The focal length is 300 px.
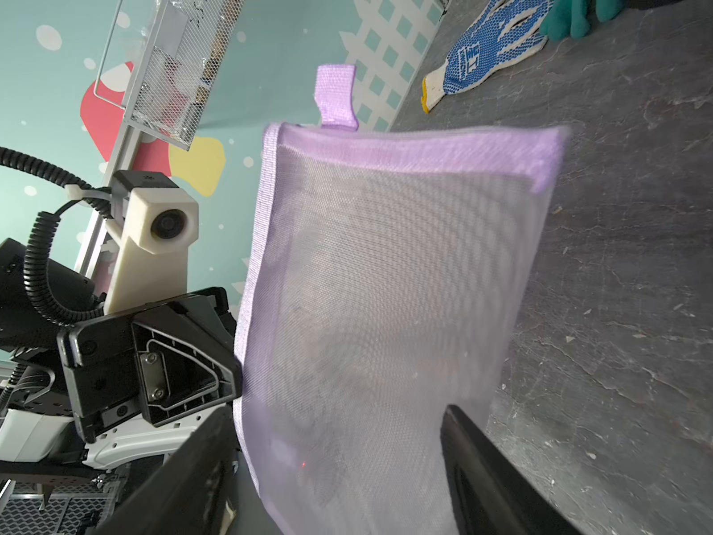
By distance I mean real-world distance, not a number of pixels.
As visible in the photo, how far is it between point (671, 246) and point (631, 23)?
0.698 ft

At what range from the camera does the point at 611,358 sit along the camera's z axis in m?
0.23

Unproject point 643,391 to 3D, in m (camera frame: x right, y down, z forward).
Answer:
(0.190, 0.077, 0.213)

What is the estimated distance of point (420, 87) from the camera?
564mm

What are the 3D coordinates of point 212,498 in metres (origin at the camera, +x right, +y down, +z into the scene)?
(-0.039, 0.059, 0.081)

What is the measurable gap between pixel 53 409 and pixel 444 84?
61.2 centimetres

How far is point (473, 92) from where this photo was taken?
0.44 meters

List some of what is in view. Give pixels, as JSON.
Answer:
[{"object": "mesh", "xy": [381, 302]}]

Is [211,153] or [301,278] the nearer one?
[301,278]

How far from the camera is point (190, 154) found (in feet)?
1.81

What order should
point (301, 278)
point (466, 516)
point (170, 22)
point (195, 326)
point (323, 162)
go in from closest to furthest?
point (466, 516) < point (323, 162) < point (301, 278) < point (195, 326) < point (170, 22)

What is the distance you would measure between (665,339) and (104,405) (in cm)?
35.3

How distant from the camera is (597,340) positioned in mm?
240

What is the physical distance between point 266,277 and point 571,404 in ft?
0.81

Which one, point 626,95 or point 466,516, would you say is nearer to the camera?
point 466,516

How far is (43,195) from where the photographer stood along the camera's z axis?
19.01 inches

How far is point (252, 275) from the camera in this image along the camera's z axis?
0.463 ft

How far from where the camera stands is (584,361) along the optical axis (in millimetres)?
242
